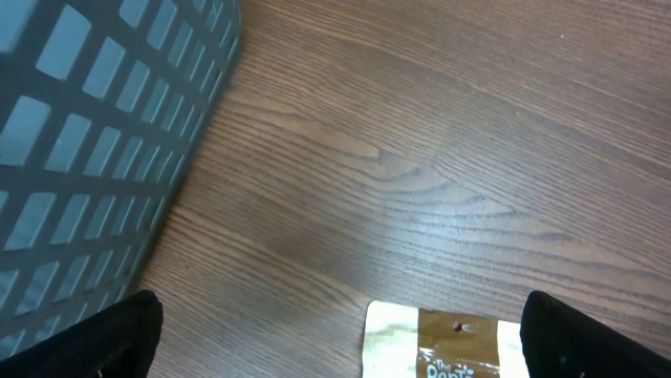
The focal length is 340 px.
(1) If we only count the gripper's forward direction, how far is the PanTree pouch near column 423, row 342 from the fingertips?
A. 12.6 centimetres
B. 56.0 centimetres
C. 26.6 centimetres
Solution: A. 12.6 centimetres
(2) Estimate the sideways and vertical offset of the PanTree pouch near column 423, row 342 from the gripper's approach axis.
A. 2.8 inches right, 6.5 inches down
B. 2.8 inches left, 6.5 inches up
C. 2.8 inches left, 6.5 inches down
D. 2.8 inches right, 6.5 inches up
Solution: A. 2.8 inches right, 6.5 inches down
